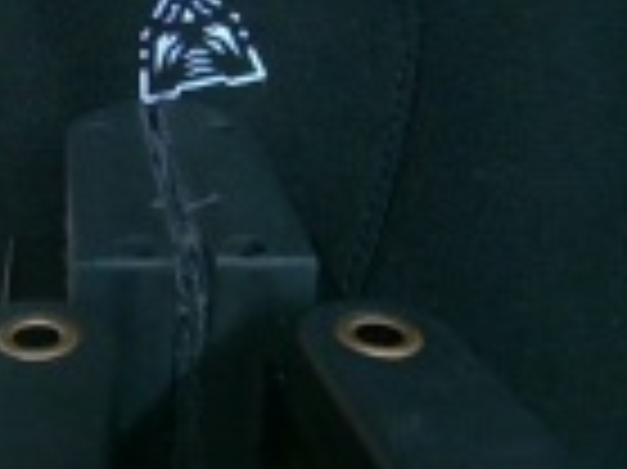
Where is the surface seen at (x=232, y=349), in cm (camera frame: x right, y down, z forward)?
(-0.7, 1.0, 8.3)

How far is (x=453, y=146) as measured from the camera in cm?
12.2

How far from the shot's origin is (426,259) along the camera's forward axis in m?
0.115

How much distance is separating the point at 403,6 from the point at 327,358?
0.217 ft

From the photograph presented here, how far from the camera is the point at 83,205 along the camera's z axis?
86 millimetres

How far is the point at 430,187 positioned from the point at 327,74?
18 mm

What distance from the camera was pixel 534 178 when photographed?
0.124 metres

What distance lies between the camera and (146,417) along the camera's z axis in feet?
0.272

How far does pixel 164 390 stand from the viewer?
8.3cm

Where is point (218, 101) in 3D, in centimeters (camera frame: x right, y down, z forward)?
(-1.1, -1.5, 11.2)

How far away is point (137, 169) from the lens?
0.303 ft

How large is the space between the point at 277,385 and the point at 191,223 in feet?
0.050

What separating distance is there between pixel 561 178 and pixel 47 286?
0.206ft

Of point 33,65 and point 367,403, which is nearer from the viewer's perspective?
point 367,403

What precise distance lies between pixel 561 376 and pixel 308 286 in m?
0.041

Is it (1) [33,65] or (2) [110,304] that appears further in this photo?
(1) [33,65]

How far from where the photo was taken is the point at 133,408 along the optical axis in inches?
3.24

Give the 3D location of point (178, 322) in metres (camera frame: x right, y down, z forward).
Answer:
(-0.011, 0.007, 0.081)

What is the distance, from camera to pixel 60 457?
2.40 inches
